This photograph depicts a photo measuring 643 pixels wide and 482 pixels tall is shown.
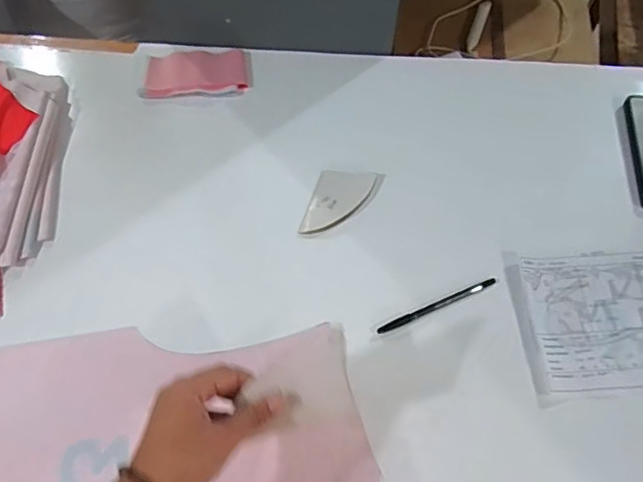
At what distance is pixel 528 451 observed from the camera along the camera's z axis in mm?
543

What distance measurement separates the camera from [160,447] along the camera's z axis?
406 millimetres

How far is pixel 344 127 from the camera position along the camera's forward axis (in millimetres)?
741

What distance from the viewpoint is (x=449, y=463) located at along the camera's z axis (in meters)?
0.538

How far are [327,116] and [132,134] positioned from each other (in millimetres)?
256

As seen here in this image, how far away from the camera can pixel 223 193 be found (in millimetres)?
695

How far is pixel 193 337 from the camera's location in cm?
64.6

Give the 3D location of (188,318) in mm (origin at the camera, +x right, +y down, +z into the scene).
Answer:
(-158, 92, 649)

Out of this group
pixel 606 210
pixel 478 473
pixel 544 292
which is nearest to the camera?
pixel 478 473

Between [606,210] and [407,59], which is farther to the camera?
[407,59]

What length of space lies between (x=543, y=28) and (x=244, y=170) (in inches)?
23.44

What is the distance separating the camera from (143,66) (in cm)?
74.1

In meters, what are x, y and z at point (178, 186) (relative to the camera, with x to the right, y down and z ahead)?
(-0.180, -0.069, 0.684)

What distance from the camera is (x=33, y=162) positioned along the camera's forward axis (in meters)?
0.665

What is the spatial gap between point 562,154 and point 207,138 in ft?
1.527

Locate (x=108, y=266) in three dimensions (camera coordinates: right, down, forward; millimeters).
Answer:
(-250, 30, 639)

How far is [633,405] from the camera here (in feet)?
1.837

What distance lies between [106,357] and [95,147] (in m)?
0.269

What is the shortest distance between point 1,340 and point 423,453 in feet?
1.526

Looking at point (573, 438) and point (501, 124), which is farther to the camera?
point (501, 124)

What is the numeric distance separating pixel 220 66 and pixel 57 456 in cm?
51.5

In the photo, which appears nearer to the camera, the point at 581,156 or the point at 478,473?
the point at 478,473

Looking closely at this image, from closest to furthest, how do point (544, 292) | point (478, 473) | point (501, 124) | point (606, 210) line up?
point (478, 473) → point (544, 292) → point (606, 210) → point (501, 124)
